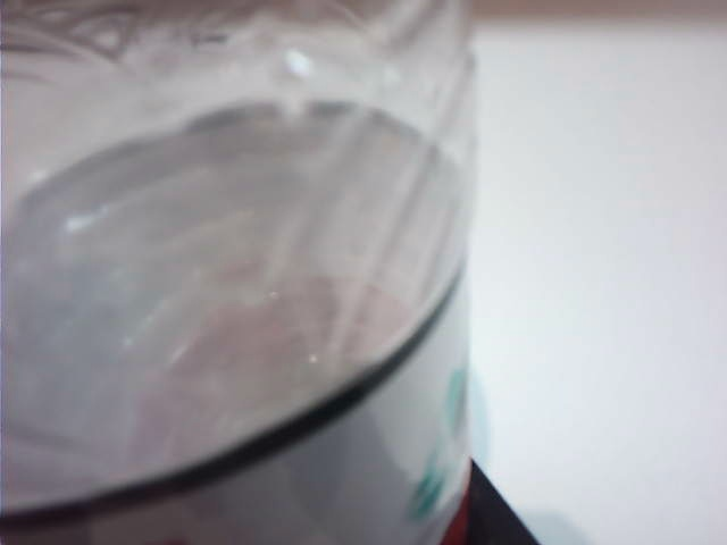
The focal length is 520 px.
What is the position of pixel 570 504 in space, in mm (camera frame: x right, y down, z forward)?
(64, 74, 164)

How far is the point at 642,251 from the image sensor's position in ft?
0.743

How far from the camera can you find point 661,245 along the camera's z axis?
0.227 metres

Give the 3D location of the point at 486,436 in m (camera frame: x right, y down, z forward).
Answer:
(0.041, 0.058, 0.181)

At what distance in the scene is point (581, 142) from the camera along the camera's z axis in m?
0.279

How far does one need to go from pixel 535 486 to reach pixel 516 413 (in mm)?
25

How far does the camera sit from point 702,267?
21.7 centimetres

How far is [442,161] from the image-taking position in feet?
0.973

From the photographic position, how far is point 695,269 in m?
0.217

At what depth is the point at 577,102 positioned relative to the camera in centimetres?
30.3

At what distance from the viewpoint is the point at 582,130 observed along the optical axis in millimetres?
286

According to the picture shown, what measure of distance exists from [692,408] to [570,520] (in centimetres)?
6.1

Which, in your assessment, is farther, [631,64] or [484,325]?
[631,64]

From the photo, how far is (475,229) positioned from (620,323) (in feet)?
0.248

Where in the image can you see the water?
(217,342)

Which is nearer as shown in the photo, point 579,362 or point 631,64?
point 579,362

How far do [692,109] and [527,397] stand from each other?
8.13 inches

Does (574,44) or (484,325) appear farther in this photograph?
(574,44)
